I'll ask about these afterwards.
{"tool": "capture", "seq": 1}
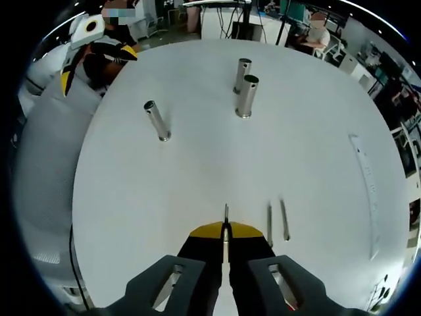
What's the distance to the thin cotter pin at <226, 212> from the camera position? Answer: 148 millimeters
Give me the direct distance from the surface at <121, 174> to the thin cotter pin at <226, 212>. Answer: 150 millimeters
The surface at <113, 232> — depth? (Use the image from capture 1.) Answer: 129 millimeters
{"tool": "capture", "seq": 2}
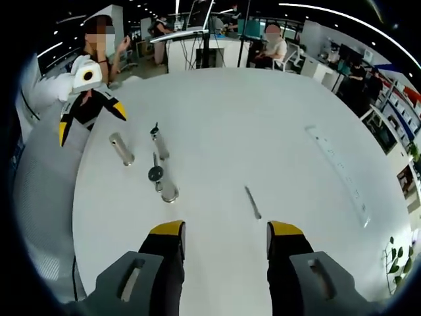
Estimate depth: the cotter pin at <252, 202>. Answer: 193 millimeters
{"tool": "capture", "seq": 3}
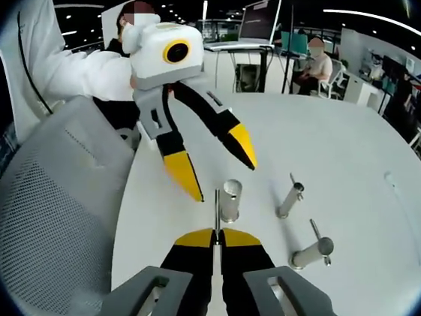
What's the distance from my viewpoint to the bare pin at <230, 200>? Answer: 154 millimeters
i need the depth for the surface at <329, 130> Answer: 343 millimeters
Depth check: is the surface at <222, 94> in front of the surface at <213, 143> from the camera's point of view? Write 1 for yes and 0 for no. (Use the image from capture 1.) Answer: 0
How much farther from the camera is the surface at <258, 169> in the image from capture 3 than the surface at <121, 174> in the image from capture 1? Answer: 93 millimeters
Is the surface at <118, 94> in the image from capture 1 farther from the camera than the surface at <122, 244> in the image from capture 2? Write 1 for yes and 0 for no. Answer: 1
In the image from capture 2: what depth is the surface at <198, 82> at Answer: 410 millimeters
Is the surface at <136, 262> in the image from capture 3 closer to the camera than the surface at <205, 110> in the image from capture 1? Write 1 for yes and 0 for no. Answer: 1
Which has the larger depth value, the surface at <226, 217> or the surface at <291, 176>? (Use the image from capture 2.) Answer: the surface at <291, 176>
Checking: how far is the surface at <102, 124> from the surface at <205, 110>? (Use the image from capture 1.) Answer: 211 millimeters
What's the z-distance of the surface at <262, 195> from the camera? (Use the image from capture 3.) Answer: 217 millimeters
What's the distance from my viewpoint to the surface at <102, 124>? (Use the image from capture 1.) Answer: 199 millimeters
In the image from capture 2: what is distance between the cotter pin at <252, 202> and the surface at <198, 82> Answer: 407 millimeters
